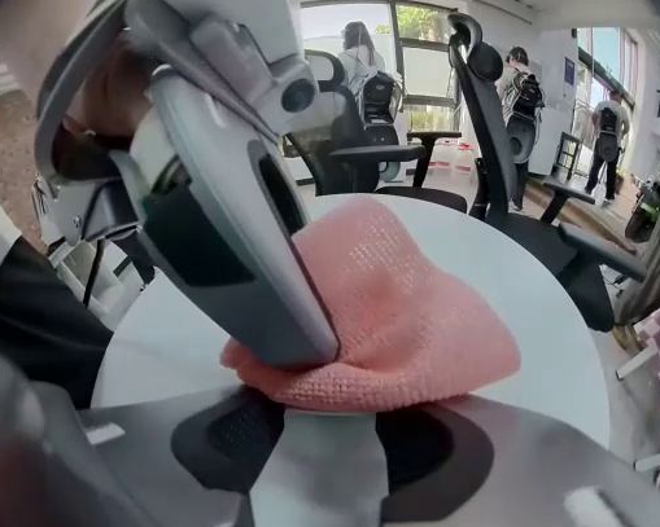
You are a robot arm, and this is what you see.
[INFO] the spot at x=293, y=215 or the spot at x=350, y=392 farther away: the spot at x=293, y=215
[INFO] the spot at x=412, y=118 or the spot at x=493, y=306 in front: the spot at x=493, y=306
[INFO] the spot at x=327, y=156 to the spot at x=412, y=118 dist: 275 centimetres
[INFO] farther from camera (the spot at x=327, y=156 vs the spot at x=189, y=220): the spot at x=327, y=156
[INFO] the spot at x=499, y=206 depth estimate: 43 centimetres
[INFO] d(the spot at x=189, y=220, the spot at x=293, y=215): 7 centimetres
